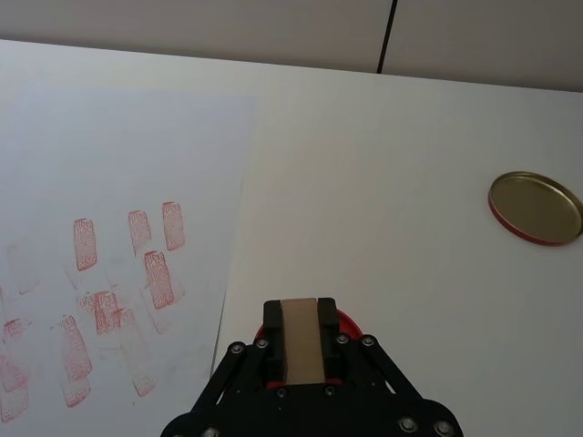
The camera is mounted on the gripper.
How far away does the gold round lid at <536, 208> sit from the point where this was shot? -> 261 mm
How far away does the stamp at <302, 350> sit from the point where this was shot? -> 148 mm
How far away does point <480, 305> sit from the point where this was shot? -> 217 mm
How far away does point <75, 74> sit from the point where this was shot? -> 350 mm
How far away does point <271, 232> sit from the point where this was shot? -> 246 mm
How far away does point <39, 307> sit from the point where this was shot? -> 210 mm
